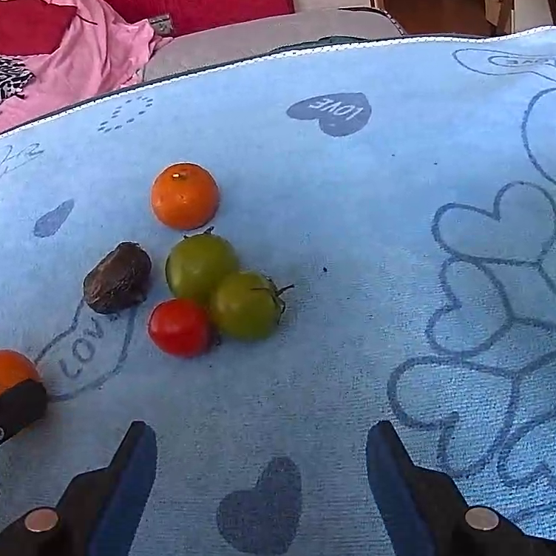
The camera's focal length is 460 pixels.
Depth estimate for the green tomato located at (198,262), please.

Roughly 8.0 inches from the viewpoint.

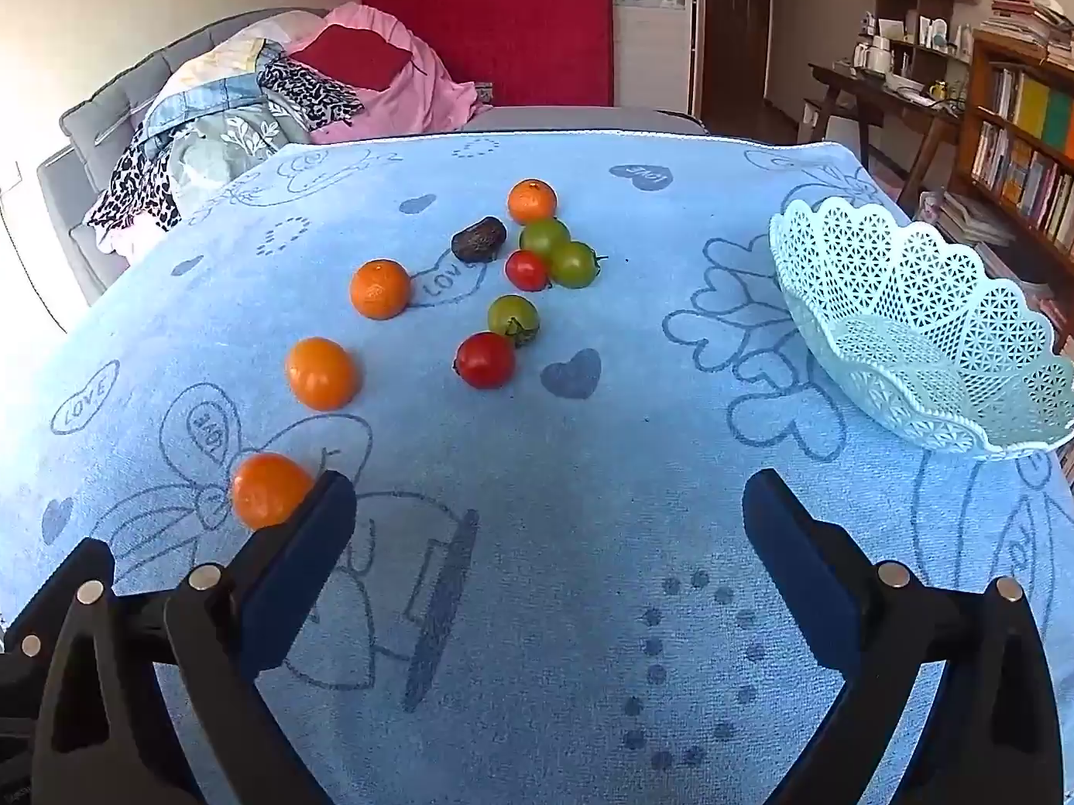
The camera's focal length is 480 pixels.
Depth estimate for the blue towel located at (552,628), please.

Roughly 6.1 inches from the viewpoint.

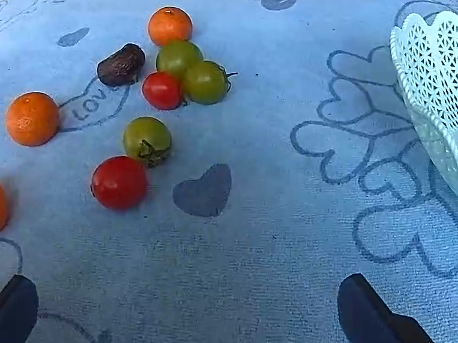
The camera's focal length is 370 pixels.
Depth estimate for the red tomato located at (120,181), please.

Roughly 7.5 inches from the viewpoint.

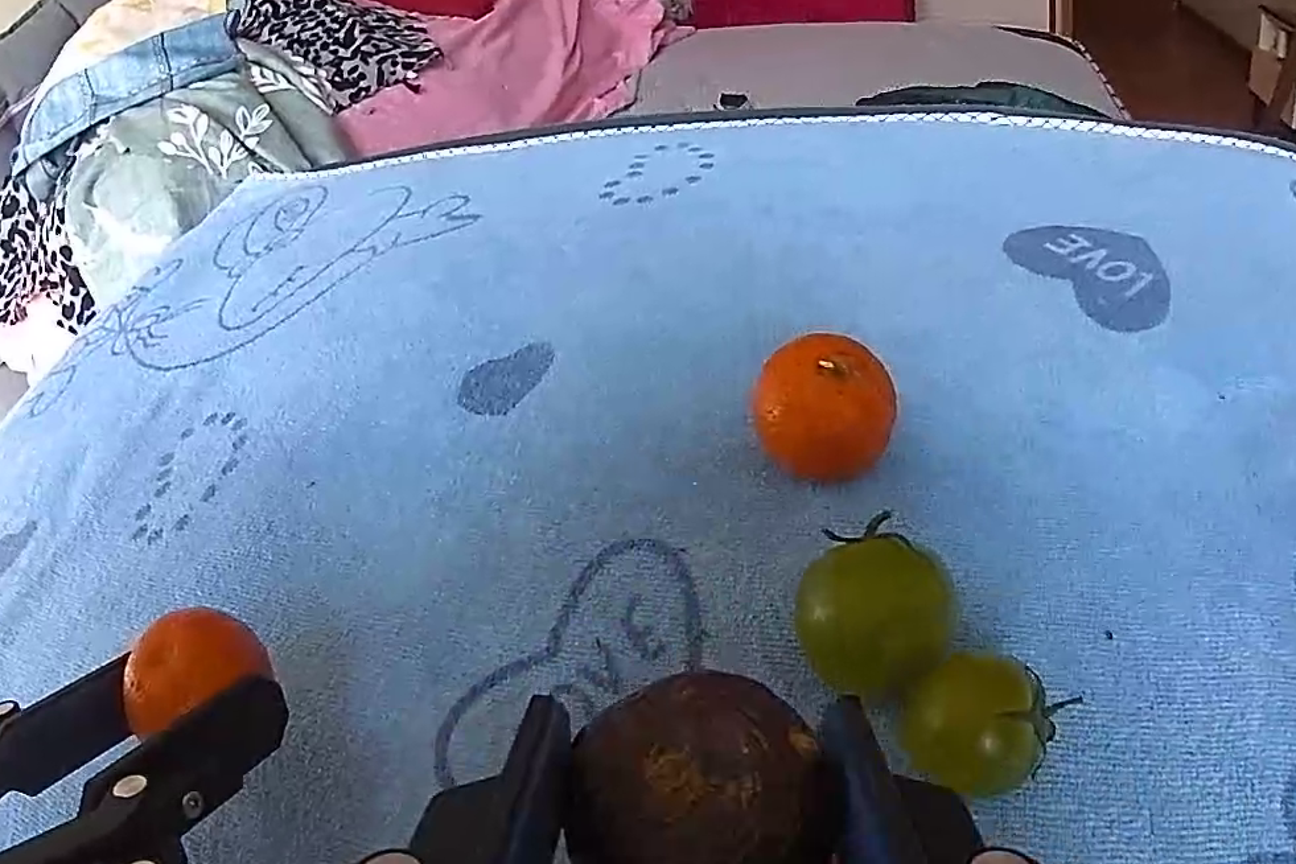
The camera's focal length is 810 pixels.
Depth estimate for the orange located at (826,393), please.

Roughly 8.0 inches from the viewpoint.

